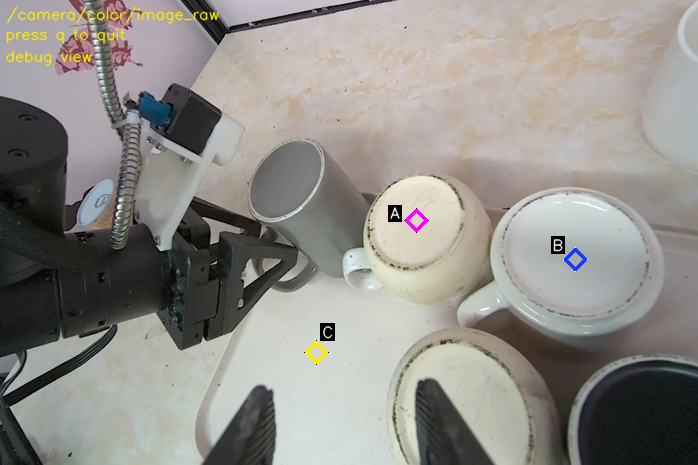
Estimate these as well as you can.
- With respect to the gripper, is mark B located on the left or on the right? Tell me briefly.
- For mark B, it's right.
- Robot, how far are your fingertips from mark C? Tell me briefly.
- Distance is 248 mm.
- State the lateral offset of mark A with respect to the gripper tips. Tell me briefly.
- Maybe 52 mm to the right.
